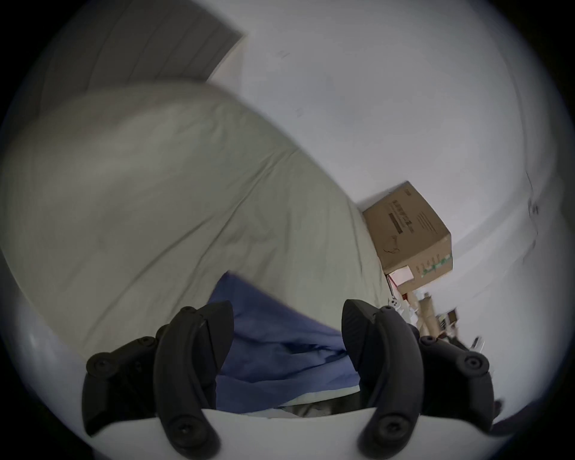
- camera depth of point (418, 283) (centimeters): 103
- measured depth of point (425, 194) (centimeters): 119
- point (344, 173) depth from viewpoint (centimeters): 115
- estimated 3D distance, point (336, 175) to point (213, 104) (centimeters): 94
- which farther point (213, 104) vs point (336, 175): point (336, 175)
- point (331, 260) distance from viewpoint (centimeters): 45
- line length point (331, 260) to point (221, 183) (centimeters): 33
